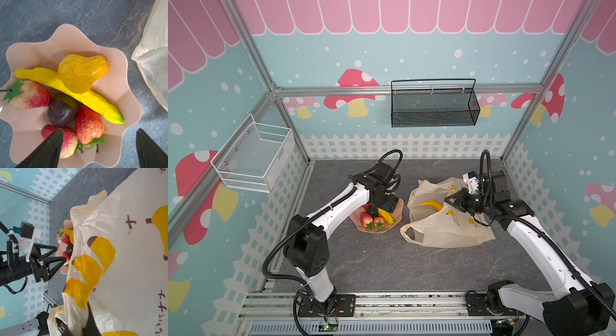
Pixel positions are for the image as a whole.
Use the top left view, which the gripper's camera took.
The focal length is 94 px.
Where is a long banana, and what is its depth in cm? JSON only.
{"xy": [100, 106], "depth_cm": 18.1}
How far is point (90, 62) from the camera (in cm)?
15.1
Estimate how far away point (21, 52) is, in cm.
15.8
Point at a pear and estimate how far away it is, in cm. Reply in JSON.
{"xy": [81, 72], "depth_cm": 14.2}
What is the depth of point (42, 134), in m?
0.171
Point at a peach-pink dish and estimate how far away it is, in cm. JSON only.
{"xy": [64, 37], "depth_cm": 16.0}
